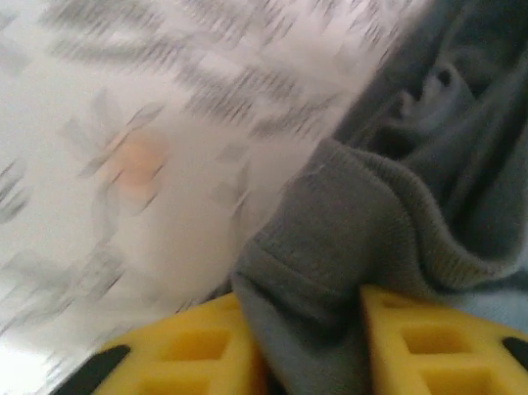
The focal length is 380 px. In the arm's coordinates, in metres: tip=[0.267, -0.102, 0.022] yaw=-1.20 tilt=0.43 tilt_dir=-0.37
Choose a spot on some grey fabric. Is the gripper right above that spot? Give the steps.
Grey fabric: pixel (525, 236)
Going straight down, the gripper lands at: (315, 300)
Offset right in the image ≈ 0.039 m
Offset up in the image ≈ 0.019 m
Image right, in the arm's axes = (cos(yaw), sin(yaw)) = (cos(-1.20), sin(-1.20)) = (0.362, -0.932)
Image up, in the arm's axes = (-sin(yaw), cos(yaw)) = (0.932, 0.362)
Move = offset right × image right + offset up × image up = 0.039 × (0.362, -0.932) + 0.019 × (0.932, 0.362) = (0.032, -0.029) m
Goal = tip + move = (0.267, -0.102) + (0.032, -0.029) = (0.299, -0.131) m
Distance to move = √(0.032² + (-0.029)²) = 0.043 m
Lined up (within 0.02 m)? 0.043 ≥ 0.02, so no
